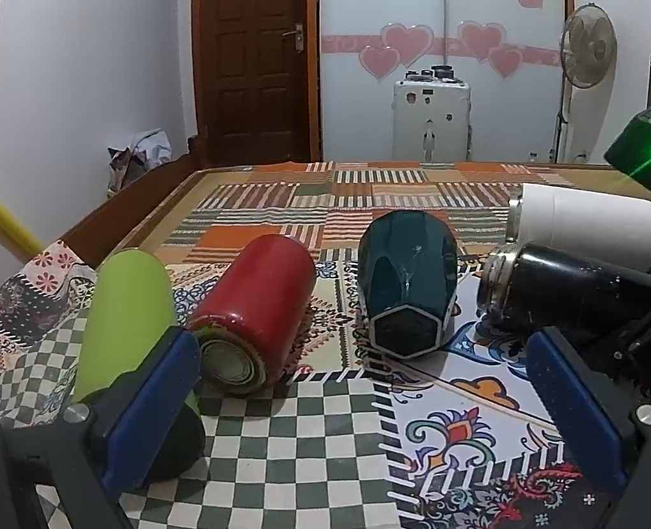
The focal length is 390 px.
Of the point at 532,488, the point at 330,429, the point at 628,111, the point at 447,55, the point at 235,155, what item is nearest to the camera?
the point at 532,488

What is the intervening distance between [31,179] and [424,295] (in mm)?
1517

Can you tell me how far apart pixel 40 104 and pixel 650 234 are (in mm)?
1728

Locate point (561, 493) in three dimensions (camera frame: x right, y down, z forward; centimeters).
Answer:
(10.5, 11.2, 13.6)

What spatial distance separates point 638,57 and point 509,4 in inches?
32.13

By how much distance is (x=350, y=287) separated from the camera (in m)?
0.325

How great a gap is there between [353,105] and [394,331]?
2.019 m

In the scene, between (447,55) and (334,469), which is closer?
(334,469)

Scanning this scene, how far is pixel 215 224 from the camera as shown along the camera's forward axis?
92.7 centimetres

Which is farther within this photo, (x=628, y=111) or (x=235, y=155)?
(x=235, y=155)

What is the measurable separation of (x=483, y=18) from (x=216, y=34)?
1.803 meters

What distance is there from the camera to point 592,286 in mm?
195

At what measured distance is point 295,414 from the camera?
0.207 meters

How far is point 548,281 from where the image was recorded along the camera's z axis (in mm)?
210

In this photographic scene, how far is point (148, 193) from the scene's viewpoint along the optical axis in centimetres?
98.6

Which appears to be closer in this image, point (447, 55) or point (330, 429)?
point (330, 429)

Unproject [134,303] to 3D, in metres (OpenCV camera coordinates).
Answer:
(-0.111, 0.025, 0.209)

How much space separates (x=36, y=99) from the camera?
1.098m

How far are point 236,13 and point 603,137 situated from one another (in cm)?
248.4

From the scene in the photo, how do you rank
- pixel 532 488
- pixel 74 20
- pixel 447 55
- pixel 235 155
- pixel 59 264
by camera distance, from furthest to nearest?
pixel 235 155 → pixel 447 55 → pixel 74 20 → pixel 59 264 → pixel 532 488

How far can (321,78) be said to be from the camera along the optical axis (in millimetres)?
1969

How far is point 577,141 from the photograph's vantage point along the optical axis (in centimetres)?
183.9

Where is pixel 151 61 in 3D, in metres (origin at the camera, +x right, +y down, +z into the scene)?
(-1.115, -1.205, 2.026)
